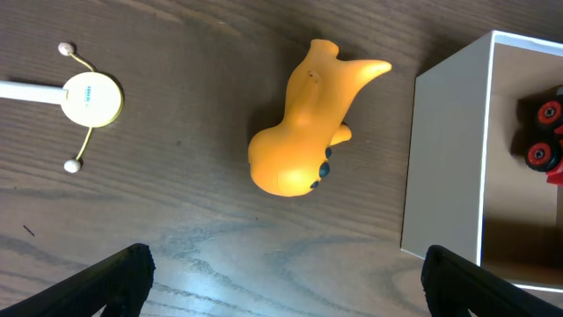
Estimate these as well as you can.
Fingers closer to the red-and-blue toy vehicle or the orange toy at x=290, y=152? Answer: The orange toy
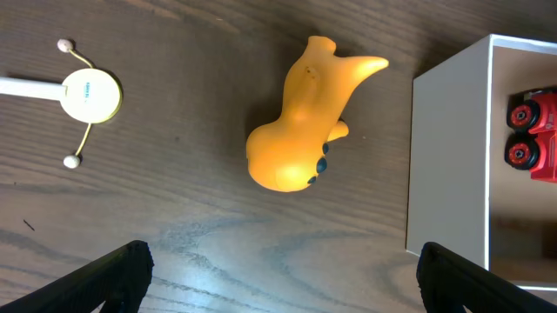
Fingers closer to the orange toy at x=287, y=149 or the red-and-blue toy vehicle? Answer: The orange toy
